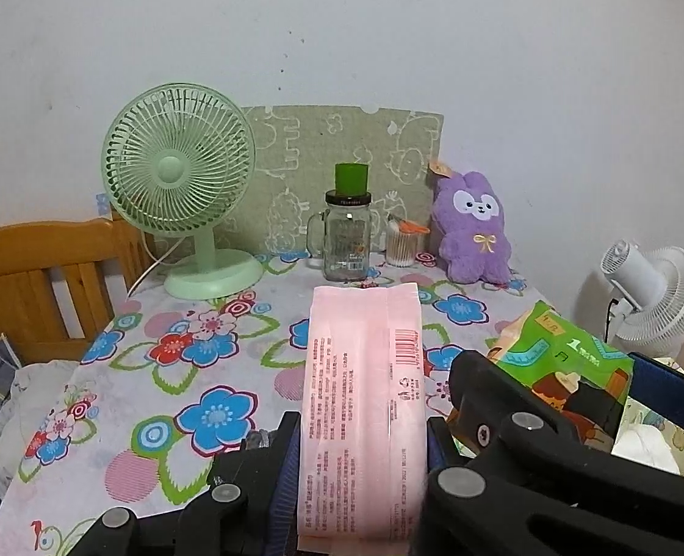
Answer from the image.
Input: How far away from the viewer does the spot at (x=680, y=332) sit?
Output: 54.0 cm
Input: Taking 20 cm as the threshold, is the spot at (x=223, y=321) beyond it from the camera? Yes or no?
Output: yes
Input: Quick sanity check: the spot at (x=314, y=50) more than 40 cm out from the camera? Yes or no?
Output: yes
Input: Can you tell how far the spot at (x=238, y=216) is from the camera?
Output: 69.5 cm
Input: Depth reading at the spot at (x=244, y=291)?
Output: 57.4 cm
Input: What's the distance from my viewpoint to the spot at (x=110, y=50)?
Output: 51.8 cm
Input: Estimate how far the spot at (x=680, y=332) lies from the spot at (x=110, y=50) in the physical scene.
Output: 126.1 cm
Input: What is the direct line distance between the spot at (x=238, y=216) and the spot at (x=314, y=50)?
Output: 34.2 cm
